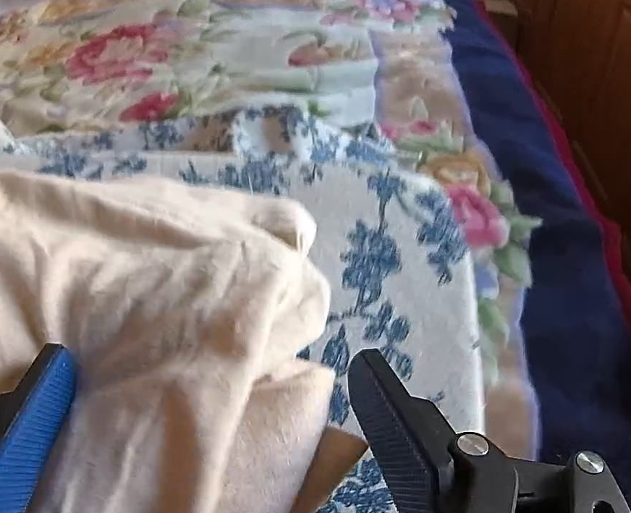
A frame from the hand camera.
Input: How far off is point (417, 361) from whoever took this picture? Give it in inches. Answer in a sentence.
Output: The z-distance from the camera to point (417, 361) is 5.9 inches.
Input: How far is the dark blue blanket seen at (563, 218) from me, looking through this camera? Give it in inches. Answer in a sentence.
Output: The camera sees the dark blue blanket seen at (563, 218) at a depth of 21.8 inches.
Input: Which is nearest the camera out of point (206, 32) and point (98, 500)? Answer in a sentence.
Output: Looking at point (206, 32) and point (98, 500), the camera sits closer to point (98, 500).
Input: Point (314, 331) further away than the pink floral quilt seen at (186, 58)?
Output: No
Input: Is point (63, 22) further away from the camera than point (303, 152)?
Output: Yes
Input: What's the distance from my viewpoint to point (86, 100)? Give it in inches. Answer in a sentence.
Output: The range from the camera to point (86, 100) is 28.0 inches.
